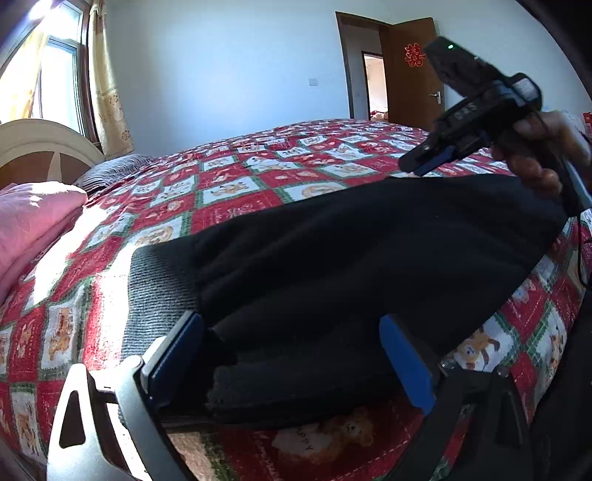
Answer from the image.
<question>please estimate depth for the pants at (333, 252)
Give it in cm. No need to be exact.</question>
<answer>The depth is 14 centimetres.</answer>
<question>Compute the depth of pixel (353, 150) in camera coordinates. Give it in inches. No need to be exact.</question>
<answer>Pixel (353, 150) sits about 19 inches away.</answer>
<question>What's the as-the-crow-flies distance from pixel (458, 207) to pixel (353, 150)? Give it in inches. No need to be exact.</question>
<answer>Roughly 14 inches.</answer>
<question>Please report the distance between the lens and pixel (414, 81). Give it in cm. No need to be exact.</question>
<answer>Around 186 centimetres.</answer>
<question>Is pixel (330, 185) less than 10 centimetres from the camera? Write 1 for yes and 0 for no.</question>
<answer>0</answer>
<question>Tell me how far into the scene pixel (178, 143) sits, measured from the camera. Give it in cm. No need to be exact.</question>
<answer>About 189 centimetres.</answer>
